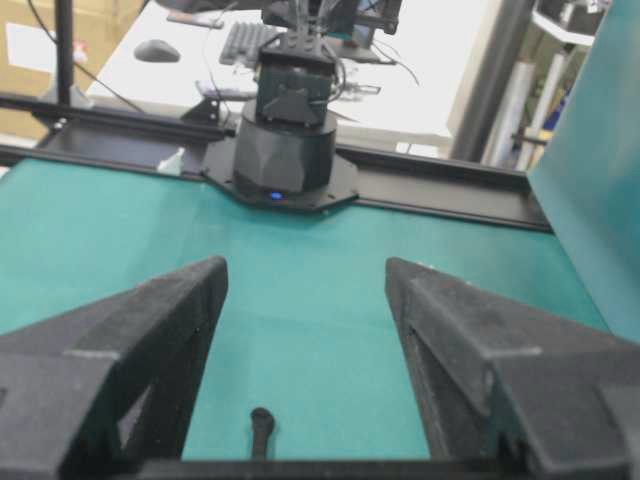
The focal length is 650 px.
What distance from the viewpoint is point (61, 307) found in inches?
22.19

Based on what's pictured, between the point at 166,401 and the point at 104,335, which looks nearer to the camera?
the point at 104,335

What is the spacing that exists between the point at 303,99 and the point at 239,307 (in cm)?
27.8

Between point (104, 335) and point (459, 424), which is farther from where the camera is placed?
point (459, 424)

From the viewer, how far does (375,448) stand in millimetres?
496

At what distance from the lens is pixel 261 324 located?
1.954 feet

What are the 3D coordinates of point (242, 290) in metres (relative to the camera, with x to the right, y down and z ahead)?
(-0.073, 0.041, 0.634)

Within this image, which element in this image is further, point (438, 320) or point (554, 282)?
point (554, 282)

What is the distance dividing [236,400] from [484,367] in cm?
43.7

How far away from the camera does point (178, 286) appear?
122 mm

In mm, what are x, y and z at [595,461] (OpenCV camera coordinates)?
(34, 26, 80)

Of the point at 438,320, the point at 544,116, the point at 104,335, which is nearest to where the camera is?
the point at 104,335

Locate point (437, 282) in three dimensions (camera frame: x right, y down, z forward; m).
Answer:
(0.023, 0.007, 0.127)

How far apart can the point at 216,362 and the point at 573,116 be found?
0.633 meters

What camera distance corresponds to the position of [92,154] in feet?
2.697

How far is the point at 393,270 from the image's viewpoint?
0.148 m

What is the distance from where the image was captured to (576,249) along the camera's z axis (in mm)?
811

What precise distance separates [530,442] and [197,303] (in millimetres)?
66

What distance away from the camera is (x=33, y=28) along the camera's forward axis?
2.111 meters

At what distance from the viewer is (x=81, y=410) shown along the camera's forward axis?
7.7 cm

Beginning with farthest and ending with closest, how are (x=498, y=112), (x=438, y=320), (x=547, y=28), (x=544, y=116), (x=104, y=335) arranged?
(x=498, y=112) → (x=544, y=116) → (x=547, y=28) → (x=438, y=320) → (x=104, y=335)

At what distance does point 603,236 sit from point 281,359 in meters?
0.428

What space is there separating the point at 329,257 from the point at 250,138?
17.9 cm
